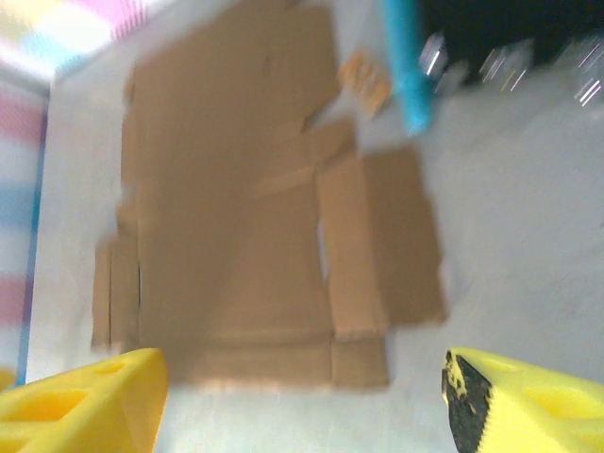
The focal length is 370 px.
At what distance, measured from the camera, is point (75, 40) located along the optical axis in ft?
2.04

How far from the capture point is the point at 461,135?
0.992 feet

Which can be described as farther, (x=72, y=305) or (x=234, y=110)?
(x=72, y=305)

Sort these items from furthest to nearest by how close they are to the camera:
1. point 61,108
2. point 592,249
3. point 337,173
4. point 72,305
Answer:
point 61,108, point 72,305, point 337,173, point 592,249

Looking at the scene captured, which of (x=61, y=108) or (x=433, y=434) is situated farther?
(x=61, y=108)

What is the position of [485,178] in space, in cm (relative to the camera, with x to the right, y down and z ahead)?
(14.7, -3.8, 28.8)

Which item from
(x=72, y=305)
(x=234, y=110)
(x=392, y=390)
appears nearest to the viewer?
(x=392, y=390)

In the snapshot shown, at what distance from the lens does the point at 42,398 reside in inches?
2.78

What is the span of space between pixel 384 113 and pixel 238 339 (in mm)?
270

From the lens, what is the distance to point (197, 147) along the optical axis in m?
0.47

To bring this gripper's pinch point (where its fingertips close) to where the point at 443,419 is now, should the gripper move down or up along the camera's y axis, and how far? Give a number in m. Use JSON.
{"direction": "down", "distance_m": 0.111}

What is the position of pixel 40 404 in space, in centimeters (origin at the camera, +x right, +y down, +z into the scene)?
(-4.9, 3.4, 7.0)

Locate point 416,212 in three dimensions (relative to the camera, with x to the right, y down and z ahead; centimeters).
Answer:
(10.0, -1.3, 31.2)

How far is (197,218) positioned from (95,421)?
400mm

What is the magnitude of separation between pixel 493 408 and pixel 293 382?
1.005 ft

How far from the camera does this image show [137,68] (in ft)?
1.87

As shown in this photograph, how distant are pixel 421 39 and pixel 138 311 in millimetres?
448

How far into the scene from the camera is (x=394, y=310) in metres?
0.31

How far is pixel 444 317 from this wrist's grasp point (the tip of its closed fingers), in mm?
230

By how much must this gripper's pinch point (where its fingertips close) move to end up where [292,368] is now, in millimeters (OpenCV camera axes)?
(-7, 100, 262)

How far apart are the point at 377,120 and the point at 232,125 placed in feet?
0.60

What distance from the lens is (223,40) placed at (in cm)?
47.3

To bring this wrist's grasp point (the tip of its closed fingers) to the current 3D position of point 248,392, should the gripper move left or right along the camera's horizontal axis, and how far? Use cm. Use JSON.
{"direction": "left", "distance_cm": 5.1}

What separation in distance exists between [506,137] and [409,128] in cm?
7.7

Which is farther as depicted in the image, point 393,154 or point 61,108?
point 61,108

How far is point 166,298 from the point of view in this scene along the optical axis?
0.46 m

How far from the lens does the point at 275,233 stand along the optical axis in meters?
0.39
